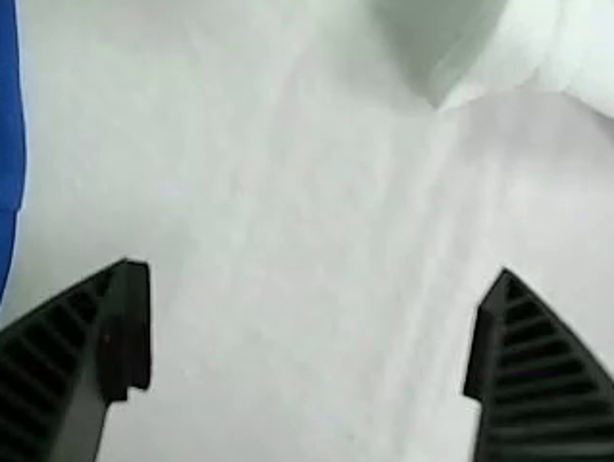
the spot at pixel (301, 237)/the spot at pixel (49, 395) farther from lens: The spot at pixel (301, 237)
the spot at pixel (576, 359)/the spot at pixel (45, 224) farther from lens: The spot at pixel (45, 224)
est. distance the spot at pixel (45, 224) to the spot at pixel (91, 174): 16 millimeters
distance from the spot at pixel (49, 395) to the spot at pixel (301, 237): 94 millimeters
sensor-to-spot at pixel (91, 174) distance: 179 millimeters
